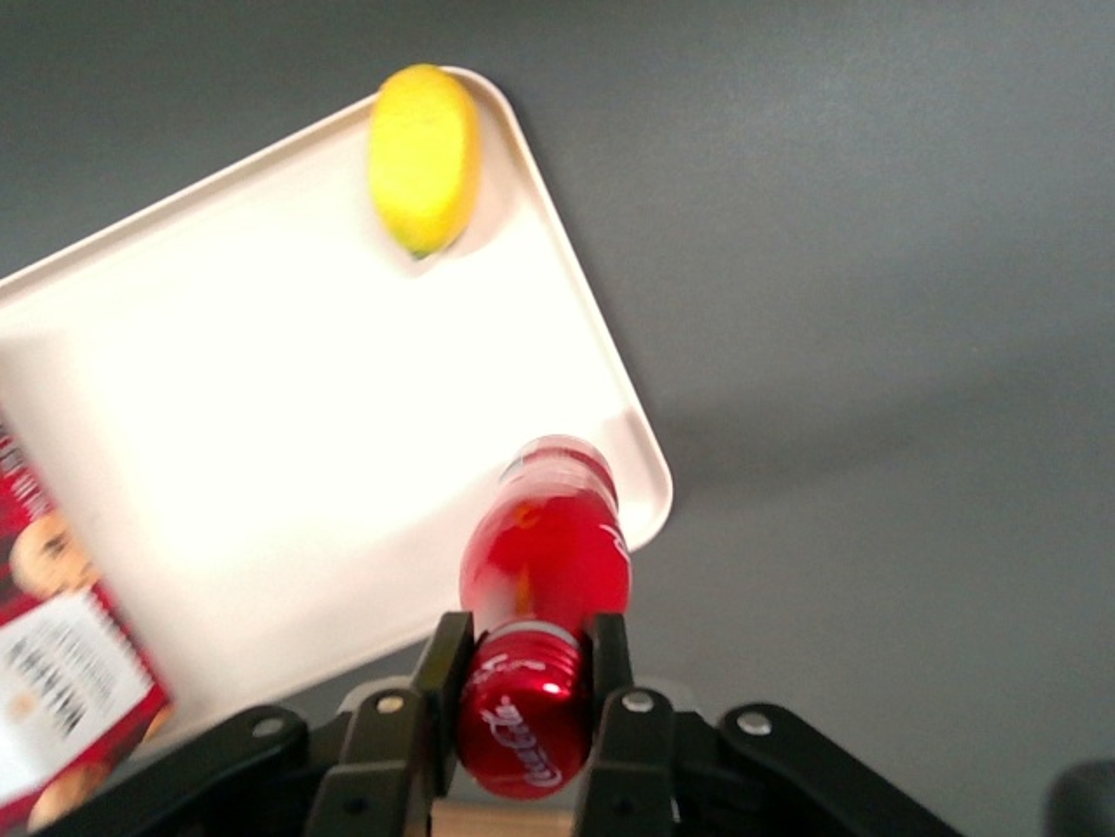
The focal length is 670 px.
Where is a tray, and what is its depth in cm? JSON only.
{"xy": [272, 414], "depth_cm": 36.3}
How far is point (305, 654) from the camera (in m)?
0.39
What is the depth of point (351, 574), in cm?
37.7
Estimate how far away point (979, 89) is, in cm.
33.8
